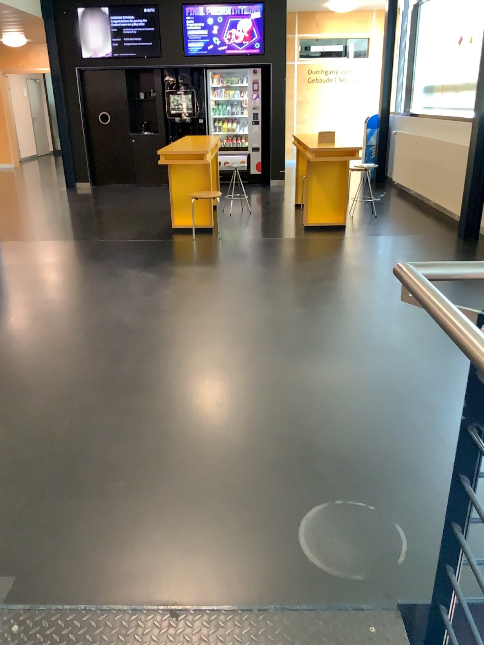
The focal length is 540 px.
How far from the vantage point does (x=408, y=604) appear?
1.55 metres

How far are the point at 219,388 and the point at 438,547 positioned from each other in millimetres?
1473

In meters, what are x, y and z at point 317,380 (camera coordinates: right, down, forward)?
(0.39, 0.33, 2.77)

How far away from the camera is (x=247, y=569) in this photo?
1.65 m

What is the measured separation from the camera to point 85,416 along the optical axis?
2.48 metres

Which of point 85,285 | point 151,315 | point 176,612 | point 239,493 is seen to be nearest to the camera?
point 176,612

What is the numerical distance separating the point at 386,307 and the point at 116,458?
2261 millimetres

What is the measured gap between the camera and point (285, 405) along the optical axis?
8.34ft

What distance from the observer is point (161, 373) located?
2869 mm

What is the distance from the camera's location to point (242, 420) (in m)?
2.43

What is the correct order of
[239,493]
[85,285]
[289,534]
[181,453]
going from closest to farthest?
[289,534] → [239,493] → [181,453] → [85,285]

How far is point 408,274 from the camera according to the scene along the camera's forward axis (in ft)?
3.79

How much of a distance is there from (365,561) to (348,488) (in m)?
0.34

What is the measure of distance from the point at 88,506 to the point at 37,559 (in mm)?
255

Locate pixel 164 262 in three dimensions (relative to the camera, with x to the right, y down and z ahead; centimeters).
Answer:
(-69, -48, 484)

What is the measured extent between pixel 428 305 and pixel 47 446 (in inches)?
71.5

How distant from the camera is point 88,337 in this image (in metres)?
3.32

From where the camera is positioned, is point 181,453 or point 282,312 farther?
point 282,312

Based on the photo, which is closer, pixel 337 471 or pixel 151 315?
pixel 337 471

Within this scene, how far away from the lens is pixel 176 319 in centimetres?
357

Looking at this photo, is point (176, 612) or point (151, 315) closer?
point (176, 612)

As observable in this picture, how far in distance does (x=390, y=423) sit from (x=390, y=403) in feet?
0.57

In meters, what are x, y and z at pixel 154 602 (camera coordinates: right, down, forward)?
(-0.25, 0.83, 1.55)
